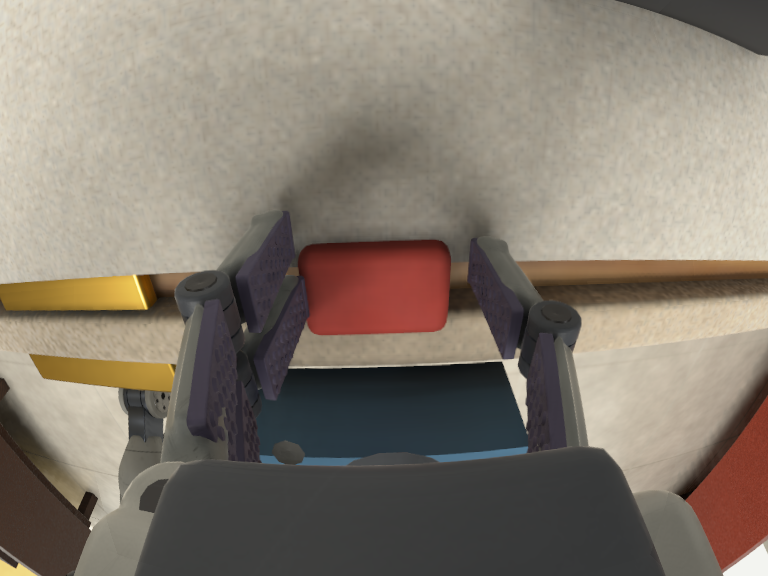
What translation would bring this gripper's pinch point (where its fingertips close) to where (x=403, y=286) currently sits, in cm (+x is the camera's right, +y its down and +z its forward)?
(0.8, 0.1, 1.8)

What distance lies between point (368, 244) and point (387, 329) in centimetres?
3.6

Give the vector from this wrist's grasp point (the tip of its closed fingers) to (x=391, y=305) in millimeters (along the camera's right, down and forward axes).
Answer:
(3, 8, 22)

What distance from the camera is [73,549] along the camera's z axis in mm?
1375

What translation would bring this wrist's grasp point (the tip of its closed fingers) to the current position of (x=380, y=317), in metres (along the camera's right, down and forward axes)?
(-0.001, 0.013, 0.025)

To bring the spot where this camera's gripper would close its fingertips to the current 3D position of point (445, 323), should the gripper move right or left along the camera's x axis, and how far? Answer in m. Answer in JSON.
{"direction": "right", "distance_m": 0.026}

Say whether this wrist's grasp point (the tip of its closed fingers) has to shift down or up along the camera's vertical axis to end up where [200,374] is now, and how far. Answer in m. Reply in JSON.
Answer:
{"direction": "down", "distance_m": 0.017}

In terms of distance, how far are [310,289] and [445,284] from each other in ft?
0.172

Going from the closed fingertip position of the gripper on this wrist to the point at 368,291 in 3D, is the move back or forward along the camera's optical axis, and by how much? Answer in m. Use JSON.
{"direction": "forward", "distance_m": 0.019}

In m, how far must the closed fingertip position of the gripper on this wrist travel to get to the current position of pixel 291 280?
0.035

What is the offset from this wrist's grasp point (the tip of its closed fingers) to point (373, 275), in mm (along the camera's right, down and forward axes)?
(-4, -3, 15)

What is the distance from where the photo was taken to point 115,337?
0.550 ft

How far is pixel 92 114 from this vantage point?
0.391 ft

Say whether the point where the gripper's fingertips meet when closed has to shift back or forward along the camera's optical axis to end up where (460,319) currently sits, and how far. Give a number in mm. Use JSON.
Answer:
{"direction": "forward", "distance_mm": 31}

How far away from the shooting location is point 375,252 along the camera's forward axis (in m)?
0.146

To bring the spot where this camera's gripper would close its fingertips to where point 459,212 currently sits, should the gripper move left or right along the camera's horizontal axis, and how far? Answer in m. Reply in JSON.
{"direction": "right", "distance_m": 0.029}

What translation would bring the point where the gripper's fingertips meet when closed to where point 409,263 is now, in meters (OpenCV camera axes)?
(0.010, -0.008, 0.013)

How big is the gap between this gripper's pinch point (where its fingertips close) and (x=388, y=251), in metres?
0.018

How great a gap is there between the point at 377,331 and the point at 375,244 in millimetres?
37

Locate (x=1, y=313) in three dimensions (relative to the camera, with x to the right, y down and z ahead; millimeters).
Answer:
(-244, 16, 167)
